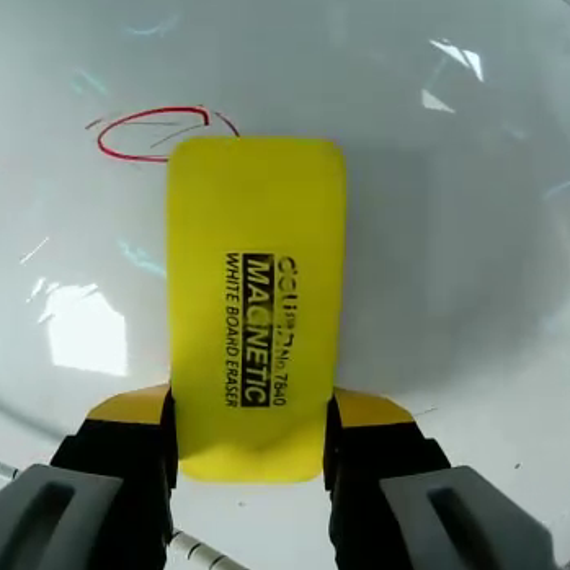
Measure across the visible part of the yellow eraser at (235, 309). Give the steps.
Actual size: about 4.3 cm
Edge pixels: (169, 309), (338, 309)
Apparent size = 338 - 169 = 169 px
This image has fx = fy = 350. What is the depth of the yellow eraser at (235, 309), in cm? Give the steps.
Depth = focal length * actual size / apparent size = 350 * 4.3 / 169 = 8.9 cm
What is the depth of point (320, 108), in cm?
11.7
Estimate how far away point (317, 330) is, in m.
0.085
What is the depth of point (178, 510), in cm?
12.2
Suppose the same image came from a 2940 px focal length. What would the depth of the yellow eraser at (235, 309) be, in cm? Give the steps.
Depth = focal length * actual size / apparent size = 2940 * 4.3 / 169 = 74.8 cm
